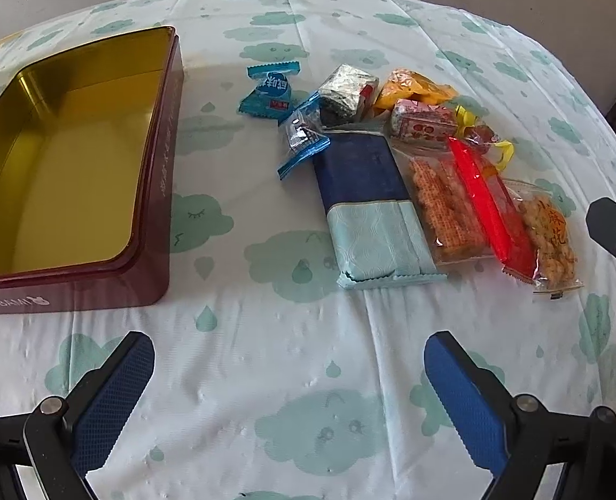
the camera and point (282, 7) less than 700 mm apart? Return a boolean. true
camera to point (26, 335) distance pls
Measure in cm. 14.0 cm
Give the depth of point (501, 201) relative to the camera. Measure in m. 0.195 m
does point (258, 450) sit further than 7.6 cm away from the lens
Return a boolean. true
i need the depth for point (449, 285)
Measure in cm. 18.7 cm
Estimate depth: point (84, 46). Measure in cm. 20.3 cm
